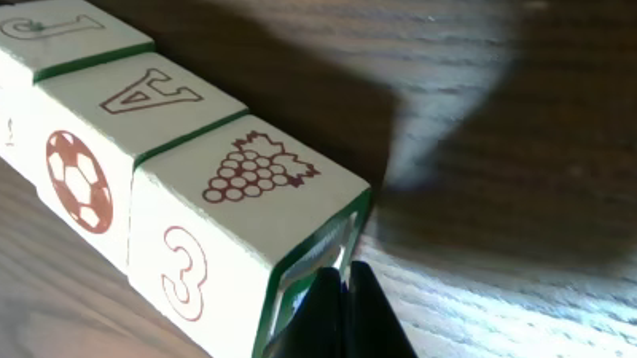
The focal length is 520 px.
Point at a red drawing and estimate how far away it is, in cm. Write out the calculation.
Position in the image: (75, 171)
Endpoints: (54, 132), (104, 231)
Apparent size = √((104 - 54)² + (231 - 132)²) = 111 px
Real size ≈ 2.1 cm
Distance from the camera = focal length · real size / apparent size = 520 · 2.1 / 111 = 9.8 cm
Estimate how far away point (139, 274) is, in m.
0.095
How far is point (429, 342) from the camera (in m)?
0.106
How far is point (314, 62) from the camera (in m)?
0.099
